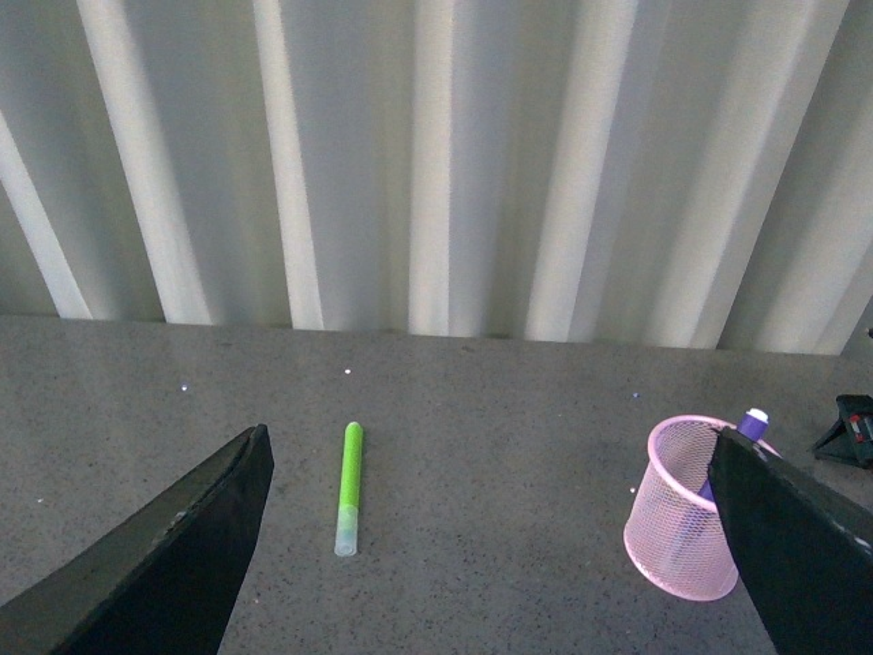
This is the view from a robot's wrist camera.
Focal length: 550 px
In gripper coordinates, the offset from the fingertips to the green marker is 80 mm to the left, 261 mm down and 249 mm forward.
